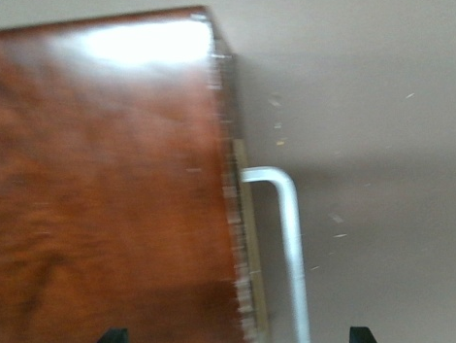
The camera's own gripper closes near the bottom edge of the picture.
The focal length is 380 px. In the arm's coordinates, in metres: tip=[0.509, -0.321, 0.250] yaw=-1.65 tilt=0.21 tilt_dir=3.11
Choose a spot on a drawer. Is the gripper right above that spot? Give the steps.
Drawer: pixel (245, 255)
Spot straight below the gripper: (243, 283)
Error right in the image ≈ 0.002 m
Error up in the image ≈ 0.016 m
Image right, in the arm's axes = (cos(yaw), sin(yaw)) = (cos(-1.65), sin(-1.65)) = (-0.079, -0.997)
Image up, in the arm's axes = (-sin(yaw), cos(yaw)) = (0.997, -0.079)
Move = error right · image right + error up · image up = 0.002 · (-0.079, -0.997) + 0.016 · (0.997, -0.079) = (0.016, -0.003) m
Target = tip + move = (0.509, -0.321) + (0.016, -0.003) = (0.525, -0.324) m
Length of the move = √(0.016² + (-0.003)²) = 0.016 m
Lined up (within 0.02 m)? 0.016 < 0.02, so yes
